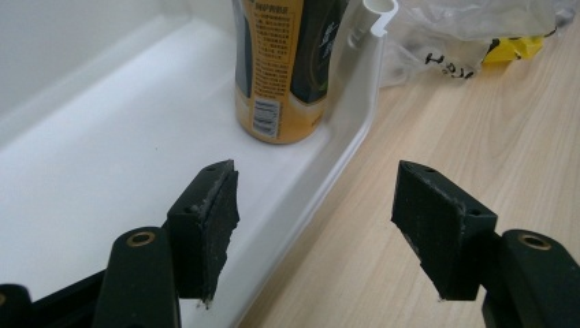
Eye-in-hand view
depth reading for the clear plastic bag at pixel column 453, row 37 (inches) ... 8.1
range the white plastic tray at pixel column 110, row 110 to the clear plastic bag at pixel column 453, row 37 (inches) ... 9.6
